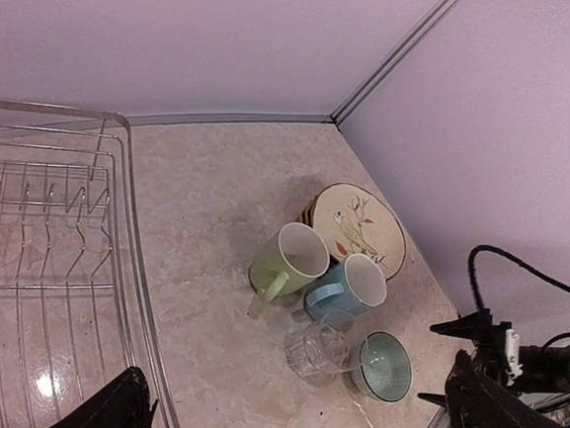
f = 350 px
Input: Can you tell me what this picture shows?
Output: A metal wire rack stands on a marbled surface near some cups, a clear glass and a decorated round item, with dark gripper parts at the edges.
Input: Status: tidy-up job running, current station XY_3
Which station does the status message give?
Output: XY_3
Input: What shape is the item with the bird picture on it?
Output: Round
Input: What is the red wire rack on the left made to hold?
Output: The wire rack on the left is silver, not red, and it looks like a dish rack.
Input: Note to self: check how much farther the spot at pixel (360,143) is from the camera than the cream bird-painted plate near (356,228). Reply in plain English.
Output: About 36cm further away.
